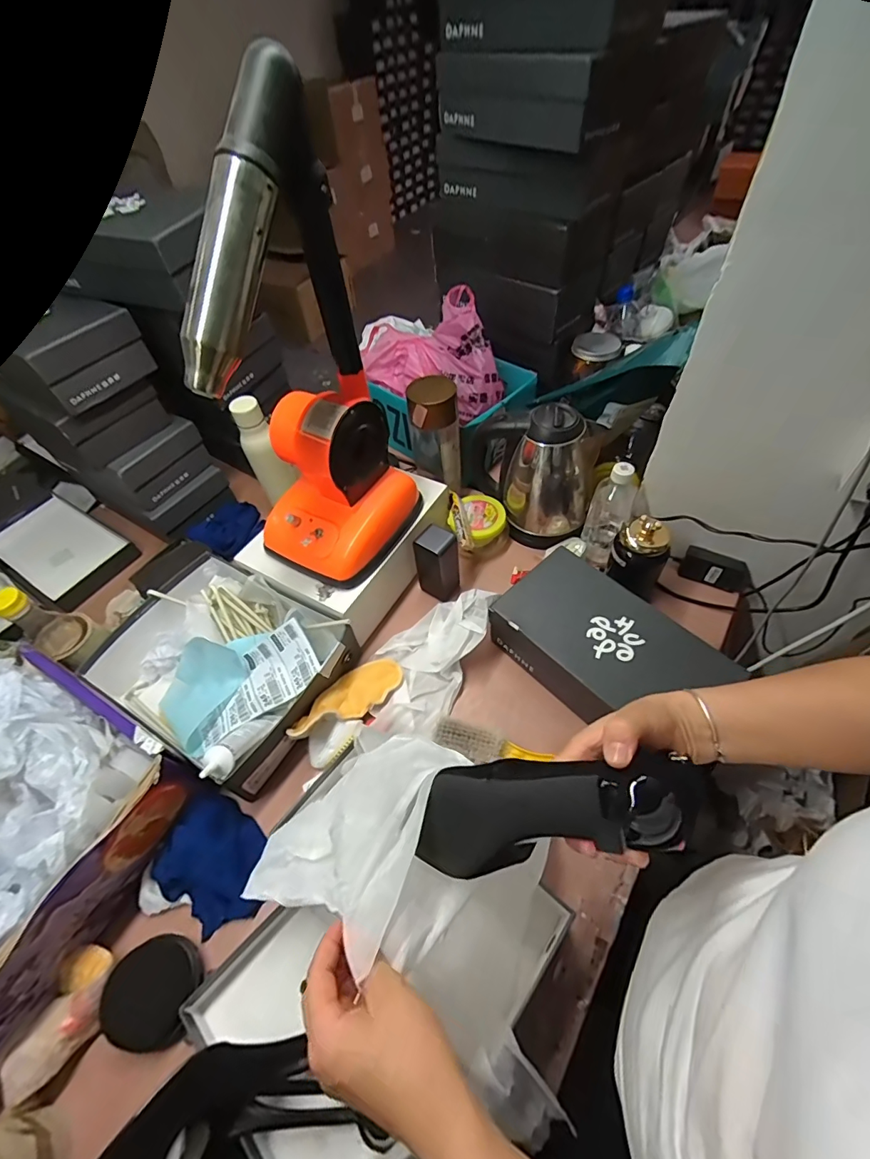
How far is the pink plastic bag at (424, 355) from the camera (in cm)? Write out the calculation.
Edges: (445, 294), (483, 413)
Physical size ≈ 24.6 cm
Apparent size = √((483 - 445)² + (413 - 294)²) = 125 px
Focal length ≈ 460 px
Distance = focal length · physical size / apparent size = 460 · 24.6 / 125 = 90.5 cm
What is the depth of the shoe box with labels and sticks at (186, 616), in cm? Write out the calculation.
Edges: (156, 558), (332, 685)
Physical size ≈ 32.3 cm
Apparent size = √((332 - 156)² + (685 - 558)²) = 217 px
Distance = focal length · physical size / apparent size = 460 · 32.3 / 217 = 68.5 cm
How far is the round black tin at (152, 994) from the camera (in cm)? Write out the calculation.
Edges: (152, 937), (151, 1053)
Physical size ≈ 12.3 cm
Apparent size = √((152 - 151)² + (1053 - 937)²) = 116 px
Distance = focal length · physical size / apparent size = 460 · 12.3 / 116 = 48.8 cm
